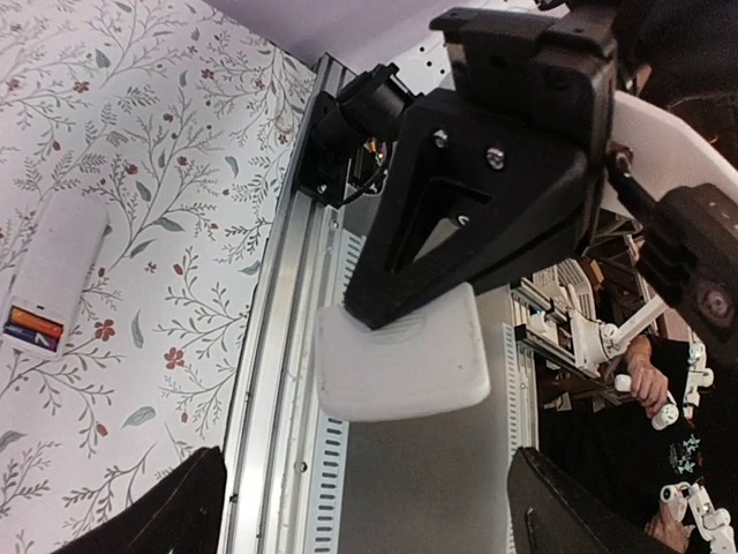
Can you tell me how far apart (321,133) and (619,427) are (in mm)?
911

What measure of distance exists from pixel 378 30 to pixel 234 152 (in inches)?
14.11

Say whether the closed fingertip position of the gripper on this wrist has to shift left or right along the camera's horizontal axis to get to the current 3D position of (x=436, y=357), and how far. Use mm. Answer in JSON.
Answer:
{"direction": "right", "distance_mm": 19}

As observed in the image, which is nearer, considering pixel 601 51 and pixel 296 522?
pixel 601 51

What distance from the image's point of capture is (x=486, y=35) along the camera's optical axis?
9.9 cm

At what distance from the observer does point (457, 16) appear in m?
0.11

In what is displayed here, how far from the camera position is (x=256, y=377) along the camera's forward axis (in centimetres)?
33.9

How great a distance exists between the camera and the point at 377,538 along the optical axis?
0.35m

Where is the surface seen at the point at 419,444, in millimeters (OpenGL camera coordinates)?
(64, -210, -440)

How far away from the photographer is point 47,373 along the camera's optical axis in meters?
0.22

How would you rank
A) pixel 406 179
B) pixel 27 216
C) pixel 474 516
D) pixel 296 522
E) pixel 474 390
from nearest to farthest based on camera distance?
1. pixel 474 390
2. pixel 406 179
3. pixel 27 216
4. pixel 296 522
5. pixel 474 516

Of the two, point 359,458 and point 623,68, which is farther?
point 359,458

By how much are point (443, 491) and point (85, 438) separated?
1.326 ft

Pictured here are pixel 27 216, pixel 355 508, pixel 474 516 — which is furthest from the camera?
pixel 474 516

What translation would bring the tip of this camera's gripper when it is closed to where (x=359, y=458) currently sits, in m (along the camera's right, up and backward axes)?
(-0.007, -0.142, -0.285)

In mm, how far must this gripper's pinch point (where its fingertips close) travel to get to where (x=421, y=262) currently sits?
59

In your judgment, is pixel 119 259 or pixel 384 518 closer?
pixel 119 259

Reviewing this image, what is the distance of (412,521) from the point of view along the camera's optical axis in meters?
0.39

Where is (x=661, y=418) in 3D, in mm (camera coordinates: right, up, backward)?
(638, -318, -643)

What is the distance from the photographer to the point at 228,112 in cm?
42.3

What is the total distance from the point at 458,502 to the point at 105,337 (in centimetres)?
45.4

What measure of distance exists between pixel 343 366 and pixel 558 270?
47.09 inches

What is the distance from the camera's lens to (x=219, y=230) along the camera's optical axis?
36.6cm

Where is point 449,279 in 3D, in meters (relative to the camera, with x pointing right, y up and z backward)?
(0.023, -0.002, -0.106)

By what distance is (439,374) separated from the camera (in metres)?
0.10

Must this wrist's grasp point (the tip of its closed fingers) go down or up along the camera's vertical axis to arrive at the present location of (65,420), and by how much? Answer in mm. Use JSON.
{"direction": "down", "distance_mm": 57}

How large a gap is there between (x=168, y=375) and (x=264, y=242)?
0.17m
